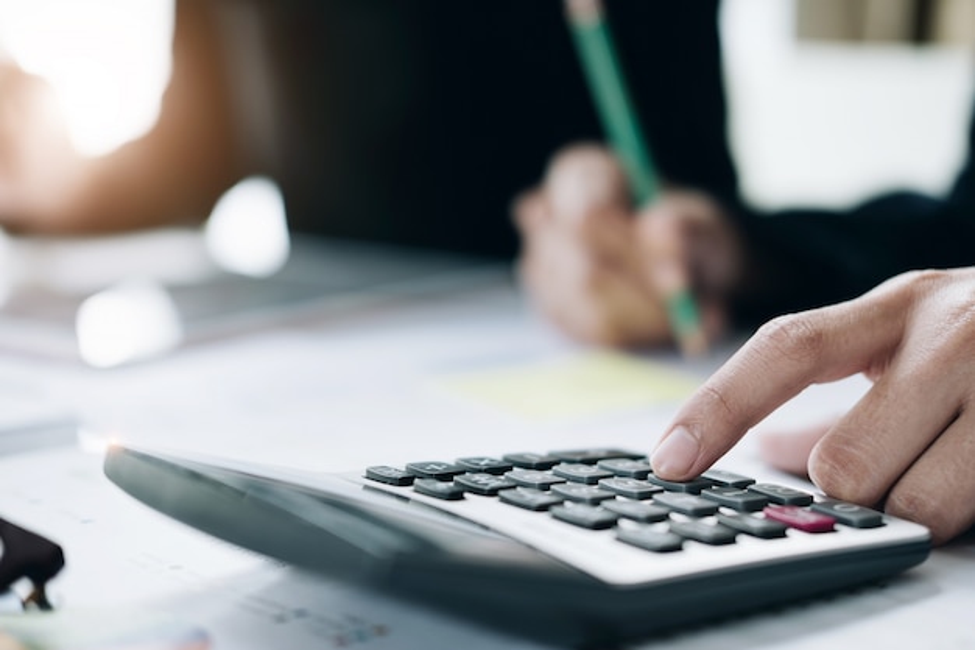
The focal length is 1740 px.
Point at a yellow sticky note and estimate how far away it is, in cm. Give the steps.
Location: (573, 387)
Edge pixels: (443, 387), (695, 381)
Size in pixels = √((695 - 443)² + (387 - 381)²) = 252 px
Actual size ≈ 9.0 cm
Depth = focal length · actual size / size in pixels = 1740 · 9.0 / 252 = 62.1 cm
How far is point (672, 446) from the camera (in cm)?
41.7
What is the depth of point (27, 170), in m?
0.745
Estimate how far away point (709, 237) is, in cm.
75.0
